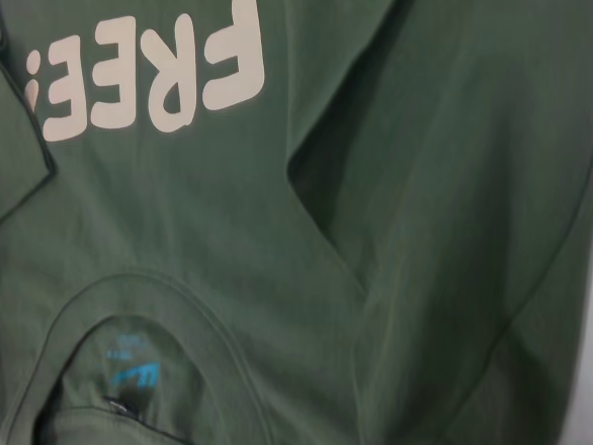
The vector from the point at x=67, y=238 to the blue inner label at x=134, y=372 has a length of 0.084 m.
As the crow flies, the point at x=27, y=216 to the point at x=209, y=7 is 0.166 m.
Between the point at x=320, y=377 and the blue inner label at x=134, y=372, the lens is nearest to the point at x=320, y=377.
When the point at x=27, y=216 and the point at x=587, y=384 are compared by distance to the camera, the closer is the point at x=587, y=384.
